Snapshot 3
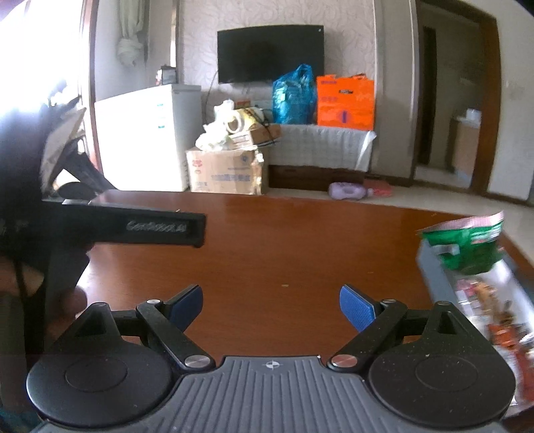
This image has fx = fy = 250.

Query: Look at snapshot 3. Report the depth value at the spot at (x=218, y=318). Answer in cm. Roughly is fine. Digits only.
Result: 28
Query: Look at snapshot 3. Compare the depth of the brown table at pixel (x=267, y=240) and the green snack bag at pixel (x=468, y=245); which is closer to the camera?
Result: green snack bag
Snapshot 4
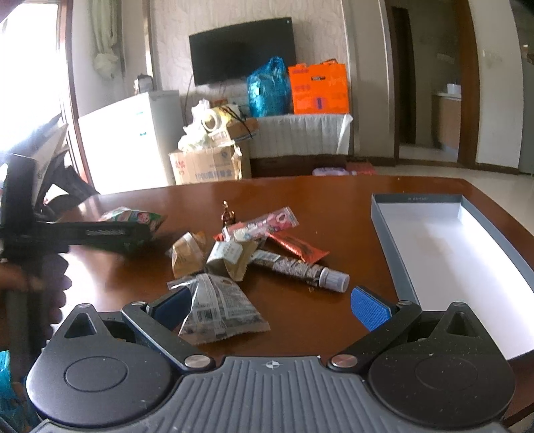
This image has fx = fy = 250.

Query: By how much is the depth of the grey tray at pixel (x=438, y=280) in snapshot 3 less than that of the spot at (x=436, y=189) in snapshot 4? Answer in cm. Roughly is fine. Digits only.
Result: 19
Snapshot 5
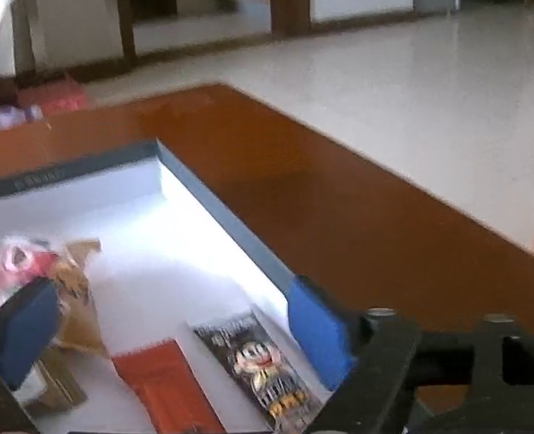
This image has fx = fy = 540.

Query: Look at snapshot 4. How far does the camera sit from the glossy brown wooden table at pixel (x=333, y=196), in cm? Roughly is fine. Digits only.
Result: 49
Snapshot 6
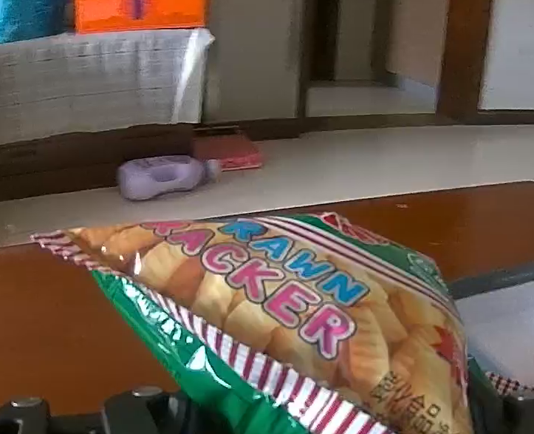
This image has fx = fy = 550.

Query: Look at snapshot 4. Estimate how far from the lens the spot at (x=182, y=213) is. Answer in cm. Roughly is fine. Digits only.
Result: 50
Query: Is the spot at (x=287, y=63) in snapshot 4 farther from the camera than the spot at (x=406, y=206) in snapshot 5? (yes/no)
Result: yes
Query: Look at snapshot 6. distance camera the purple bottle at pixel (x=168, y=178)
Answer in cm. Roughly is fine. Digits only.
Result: 175
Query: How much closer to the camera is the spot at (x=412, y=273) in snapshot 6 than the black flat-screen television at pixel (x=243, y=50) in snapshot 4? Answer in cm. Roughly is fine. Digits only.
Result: 169
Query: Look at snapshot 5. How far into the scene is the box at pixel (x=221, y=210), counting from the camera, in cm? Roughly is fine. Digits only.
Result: 30
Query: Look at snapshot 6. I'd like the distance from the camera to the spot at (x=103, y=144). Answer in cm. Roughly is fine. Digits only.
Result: 179
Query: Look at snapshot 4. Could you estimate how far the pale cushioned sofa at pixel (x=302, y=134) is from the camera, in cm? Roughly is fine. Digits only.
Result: 180
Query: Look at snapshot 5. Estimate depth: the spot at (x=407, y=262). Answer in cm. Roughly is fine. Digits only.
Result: 32
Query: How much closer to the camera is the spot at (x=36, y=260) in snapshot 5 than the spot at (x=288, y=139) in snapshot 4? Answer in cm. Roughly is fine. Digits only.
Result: 160
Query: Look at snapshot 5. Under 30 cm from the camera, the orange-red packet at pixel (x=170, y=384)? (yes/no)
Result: yes
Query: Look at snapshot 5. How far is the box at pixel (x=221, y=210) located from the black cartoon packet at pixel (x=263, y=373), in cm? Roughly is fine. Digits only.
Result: 10
